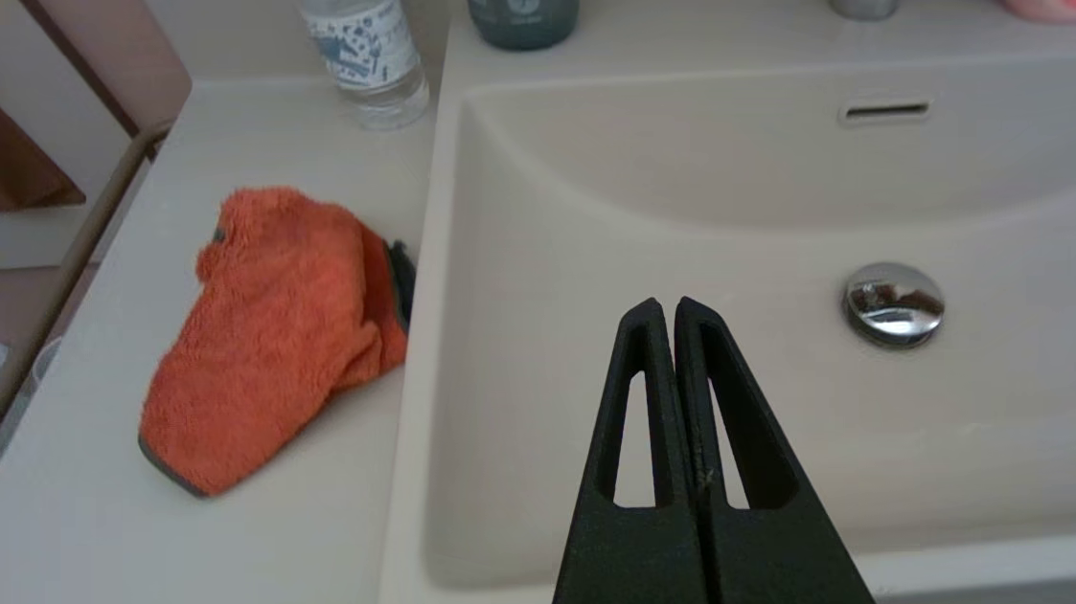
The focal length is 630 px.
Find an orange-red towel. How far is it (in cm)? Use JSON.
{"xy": [273, 329], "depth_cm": 31.0}
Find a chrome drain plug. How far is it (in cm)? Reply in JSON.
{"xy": [893, 302], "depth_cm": 43.9}
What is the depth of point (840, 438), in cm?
38.1
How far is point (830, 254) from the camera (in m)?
0.483
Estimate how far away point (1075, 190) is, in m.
0.473
